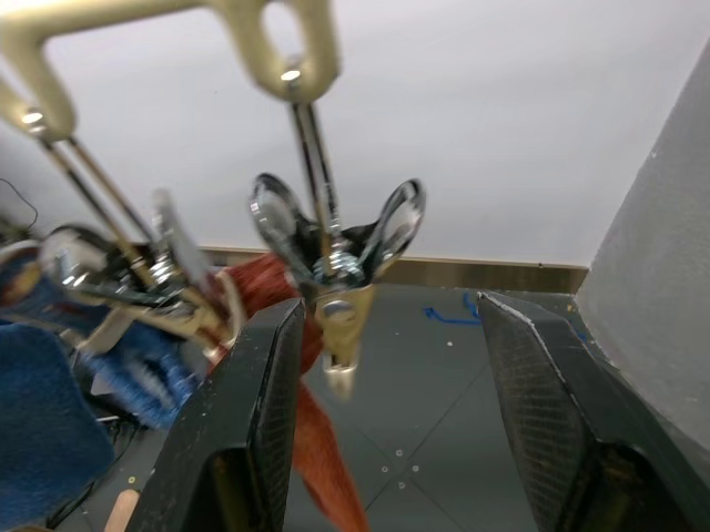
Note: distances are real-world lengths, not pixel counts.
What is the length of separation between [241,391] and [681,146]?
884 mm

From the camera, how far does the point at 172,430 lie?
0.205ft

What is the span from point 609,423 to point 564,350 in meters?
0.015

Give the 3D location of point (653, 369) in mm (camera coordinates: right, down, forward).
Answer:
(569, 203, 819)

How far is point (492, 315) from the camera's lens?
99mm

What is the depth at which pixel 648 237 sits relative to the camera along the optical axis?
0.808 meters

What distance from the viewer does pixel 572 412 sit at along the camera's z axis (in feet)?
0.208

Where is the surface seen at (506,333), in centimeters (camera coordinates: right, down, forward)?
(3.1, 1.5, 9.0)

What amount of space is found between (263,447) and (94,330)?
0.242 meters

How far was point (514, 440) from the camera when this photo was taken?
0.282 ft

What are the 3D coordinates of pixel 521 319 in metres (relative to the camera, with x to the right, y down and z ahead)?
(0.032, 0.011, 0.083)

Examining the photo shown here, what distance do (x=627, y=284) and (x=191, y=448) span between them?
3.273ft

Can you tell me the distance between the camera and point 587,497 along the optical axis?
0.062 m

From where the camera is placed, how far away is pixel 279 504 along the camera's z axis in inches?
2.80

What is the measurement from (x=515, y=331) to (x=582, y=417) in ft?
0.084

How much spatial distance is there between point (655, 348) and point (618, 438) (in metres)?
0.931

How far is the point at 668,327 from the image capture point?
77.3cm

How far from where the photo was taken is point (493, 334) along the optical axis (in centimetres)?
9.9
